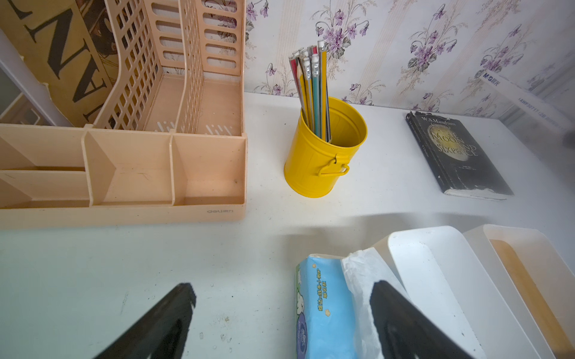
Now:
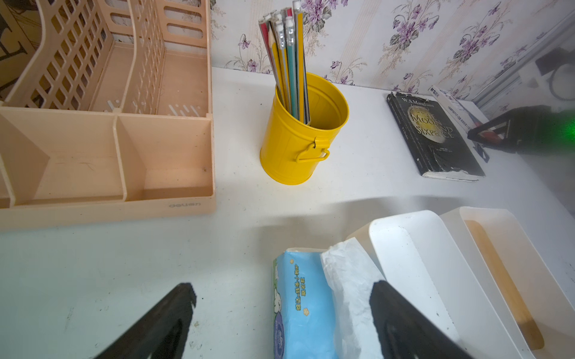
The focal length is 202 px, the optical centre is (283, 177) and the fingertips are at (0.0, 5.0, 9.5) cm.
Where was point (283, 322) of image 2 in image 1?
[307, 321]
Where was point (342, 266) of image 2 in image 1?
[362, 271]
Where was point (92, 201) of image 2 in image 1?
[146, 204]
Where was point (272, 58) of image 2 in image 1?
[298, 87]
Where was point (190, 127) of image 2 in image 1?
[228, 144]
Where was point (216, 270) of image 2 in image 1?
[244, 272]
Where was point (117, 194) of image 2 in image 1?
[166, 199]
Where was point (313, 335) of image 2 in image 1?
[334, 335]
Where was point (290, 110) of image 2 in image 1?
[313, 130]
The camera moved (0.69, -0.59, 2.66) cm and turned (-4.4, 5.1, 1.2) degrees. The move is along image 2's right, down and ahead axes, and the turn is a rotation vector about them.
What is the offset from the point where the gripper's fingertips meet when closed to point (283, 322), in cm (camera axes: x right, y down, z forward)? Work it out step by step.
Same point in image 1: (307, 321)
Lens distortion: small
Without the rotation = (307, 321) rotated by (4.4, -5.1, -1.2) degrees = (291, 298)
Disparity in y = 298 - 322 = -24 px
Pixels from centre = 298 - 177 = 121 px
Depth = (focal length * move down - pixels from centre * move ahead) / disparity = (202 * (-0.59) - 121 * 2.66) / (-24) = (-119.18 - 321.86) / (-24) = -441.04 / (-24) = 18.4 cm
Right of the camera: about 0.0 cm
Down from the camera: about 12.5 cm
Offset = (right, down, depth) - fingertips = (0.0, 12.5, 18.4) - (0.0, 5.0, 9.5) = (0.0, 7.5, 8.9) cm
Between the fingers? no
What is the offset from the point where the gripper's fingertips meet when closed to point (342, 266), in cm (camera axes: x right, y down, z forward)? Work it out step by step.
Same point in image 1: (362, 271)
Lens distortion: small
Without the rotation = (362, 271) rotated by (4.4, -5.1, -1.2) degrees = (341, 249)
Disparity in y = 249 - 266 = -17 px
Pixels from centre = 249 - 177 = 72 px
Depth = (focal length * move down - pixels from centre * move ahead) / disparity = (202 * (-0.59) - 72 * 2.66) / (-17) = (-119.18 - 191.52) / (-17) = -310.7 / (-17) = 18.3 cm
Right of the camera: about 5.3 cm
Down from the camera: about 7.6 cm
Offset = (right, down, depth) - fingertips = (5.3, 7.6, 18.3) - (0.0, 5.0, 9.5) = (5.3, 2.6, 8.8) cm
Between the fingers? no
